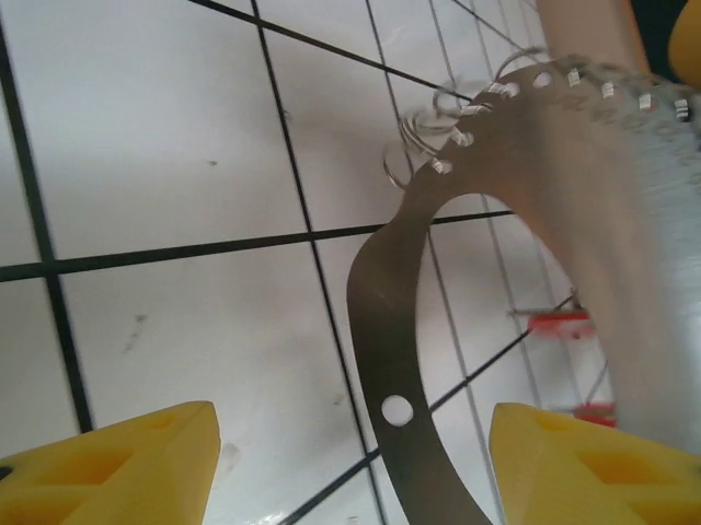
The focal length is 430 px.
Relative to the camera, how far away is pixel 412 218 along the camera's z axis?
5.07 inches

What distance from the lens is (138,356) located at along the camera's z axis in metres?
0.127

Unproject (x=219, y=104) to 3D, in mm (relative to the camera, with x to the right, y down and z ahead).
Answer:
(-50, -63, 168)

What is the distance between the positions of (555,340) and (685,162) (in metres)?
0.321

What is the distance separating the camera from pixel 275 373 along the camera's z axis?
162 mm

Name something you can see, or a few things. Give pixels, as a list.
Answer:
- keys (558, 322)

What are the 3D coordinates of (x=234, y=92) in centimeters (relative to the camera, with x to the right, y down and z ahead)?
(-4.6, -7.0, 17.5)

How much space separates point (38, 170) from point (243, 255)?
68 mm

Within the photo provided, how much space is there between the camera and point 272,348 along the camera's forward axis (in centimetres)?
16.3

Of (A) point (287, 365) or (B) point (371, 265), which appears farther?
(A) point (287, 365)

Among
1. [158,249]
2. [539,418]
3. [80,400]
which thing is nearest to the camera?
[539,418]

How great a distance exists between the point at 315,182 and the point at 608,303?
12.8cm

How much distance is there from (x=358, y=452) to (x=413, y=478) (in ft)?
0.199

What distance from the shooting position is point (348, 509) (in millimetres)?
174

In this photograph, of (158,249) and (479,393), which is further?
(479,393)

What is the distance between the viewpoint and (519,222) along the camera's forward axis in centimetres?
39.5

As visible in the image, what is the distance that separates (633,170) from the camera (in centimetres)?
11.9

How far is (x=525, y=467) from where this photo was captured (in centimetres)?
7.7
